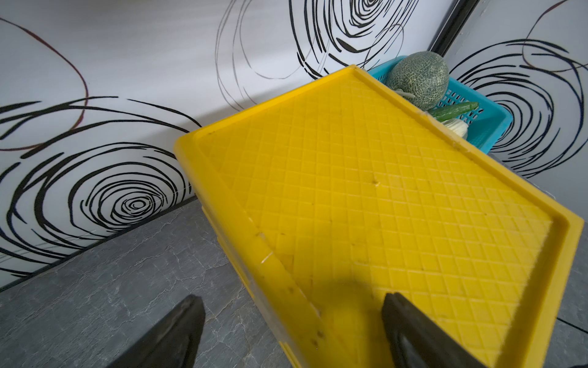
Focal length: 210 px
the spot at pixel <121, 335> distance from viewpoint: 25.3 cm
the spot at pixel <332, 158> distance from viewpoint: 14.3 cm
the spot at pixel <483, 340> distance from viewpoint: 9.4 cm
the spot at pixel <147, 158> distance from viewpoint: 29.5 cm
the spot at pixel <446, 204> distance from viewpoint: 13.3 cm
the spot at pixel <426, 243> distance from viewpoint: 11.7 cm
